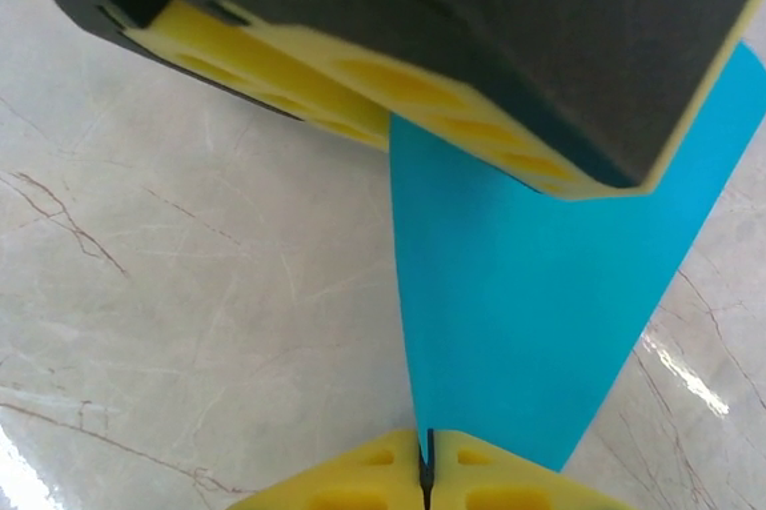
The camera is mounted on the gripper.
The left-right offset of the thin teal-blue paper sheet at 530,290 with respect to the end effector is 23 mm to the right.
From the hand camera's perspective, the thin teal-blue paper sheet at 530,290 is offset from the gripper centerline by 15 mm up.
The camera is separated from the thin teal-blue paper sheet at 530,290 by 118 mm.
